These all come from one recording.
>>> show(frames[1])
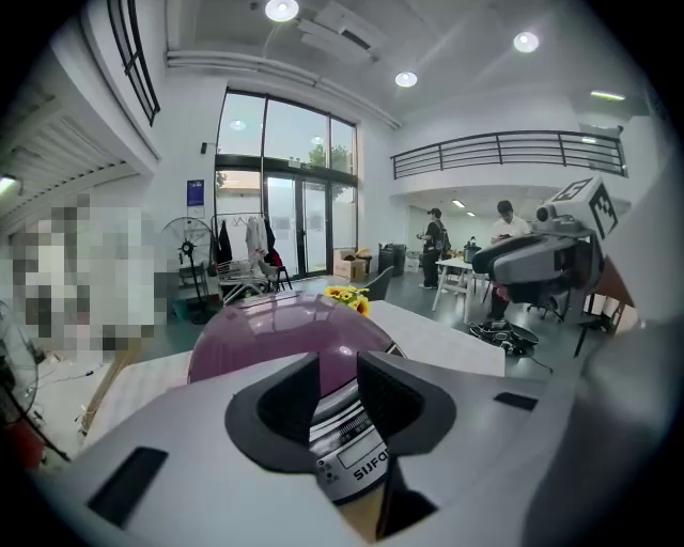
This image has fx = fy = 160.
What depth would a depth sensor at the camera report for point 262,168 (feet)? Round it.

9 feet.

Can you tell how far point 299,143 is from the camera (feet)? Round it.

10 feet.

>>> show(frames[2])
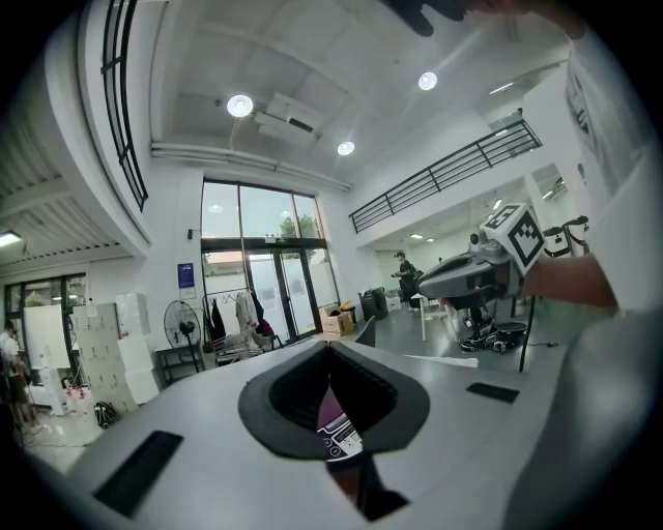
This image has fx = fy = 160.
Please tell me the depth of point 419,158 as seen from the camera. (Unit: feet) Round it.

12 feet.

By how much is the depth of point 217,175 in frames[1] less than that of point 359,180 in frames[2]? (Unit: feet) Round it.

10 feet.

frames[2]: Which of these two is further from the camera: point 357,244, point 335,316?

Point 357,244.

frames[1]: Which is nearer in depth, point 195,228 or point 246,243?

Point 195,228.

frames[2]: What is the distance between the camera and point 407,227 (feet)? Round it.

15 feet.

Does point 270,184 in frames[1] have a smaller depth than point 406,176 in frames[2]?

Yes.

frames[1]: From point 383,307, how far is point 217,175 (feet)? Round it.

12 feet.

